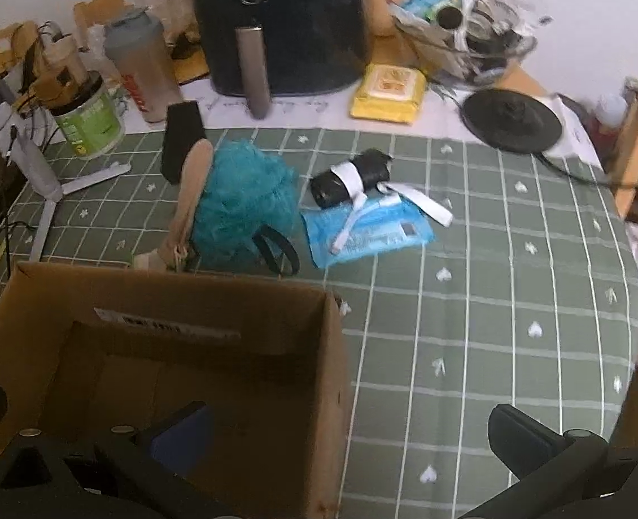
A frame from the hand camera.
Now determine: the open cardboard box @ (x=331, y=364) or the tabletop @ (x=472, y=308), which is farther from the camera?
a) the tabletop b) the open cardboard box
a)
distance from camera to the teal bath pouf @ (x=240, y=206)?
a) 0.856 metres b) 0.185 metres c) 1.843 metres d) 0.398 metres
d)
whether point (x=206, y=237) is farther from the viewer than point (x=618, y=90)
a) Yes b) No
b)
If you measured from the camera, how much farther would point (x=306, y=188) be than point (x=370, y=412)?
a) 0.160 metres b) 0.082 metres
a)
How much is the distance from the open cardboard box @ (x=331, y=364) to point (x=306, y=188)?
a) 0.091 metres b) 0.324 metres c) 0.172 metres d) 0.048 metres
b)
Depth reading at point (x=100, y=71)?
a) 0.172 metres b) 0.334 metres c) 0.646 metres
c)
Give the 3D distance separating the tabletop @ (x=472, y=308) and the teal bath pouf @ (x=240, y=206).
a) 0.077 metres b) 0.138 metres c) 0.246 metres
c)
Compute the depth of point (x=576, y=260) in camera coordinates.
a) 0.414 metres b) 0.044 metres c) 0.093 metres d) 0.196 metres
a)
